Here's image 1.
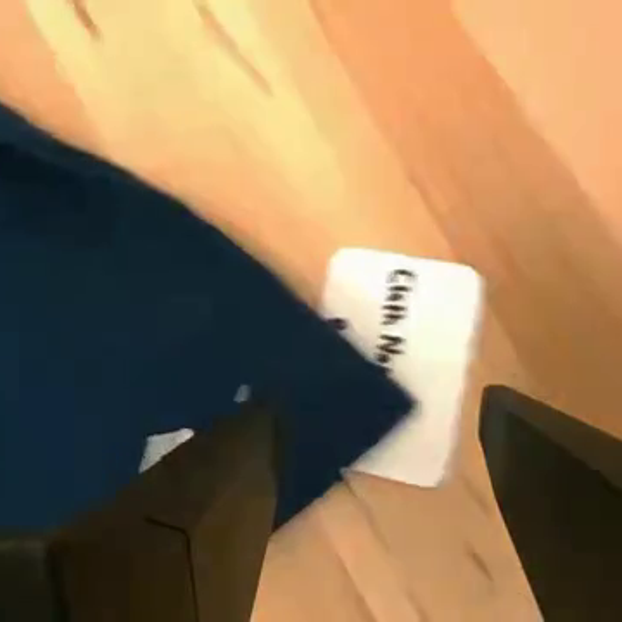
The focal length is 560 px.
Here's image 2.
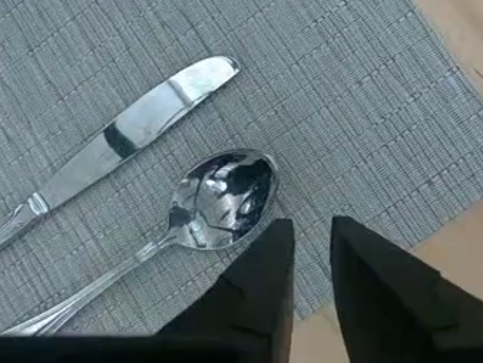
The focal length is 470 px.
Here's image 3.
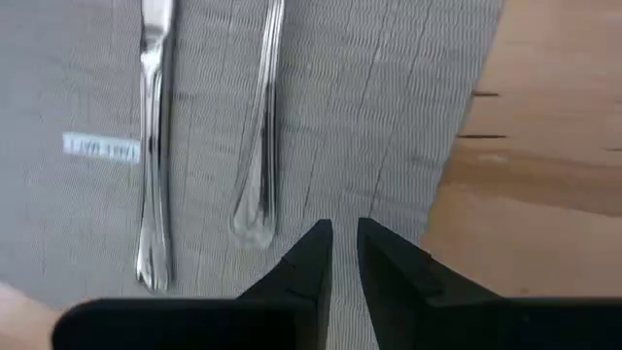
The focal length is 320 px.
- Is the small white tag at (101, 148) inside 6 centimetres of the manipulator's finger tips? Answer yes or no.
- No.
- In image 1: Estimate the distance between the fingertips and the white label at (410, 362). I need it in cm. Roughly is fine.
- 2 centimetres.
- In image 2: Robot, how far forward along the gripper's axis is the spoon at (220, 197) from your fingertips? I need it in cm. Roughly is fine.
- 9 centimetres.
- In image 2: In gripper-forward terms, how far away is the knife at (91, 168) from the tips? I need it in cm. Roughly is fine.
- 11 centimetres.
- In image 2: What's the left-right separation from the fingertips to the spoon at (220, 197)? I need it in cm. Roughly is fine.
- 3 centimetres to the left.
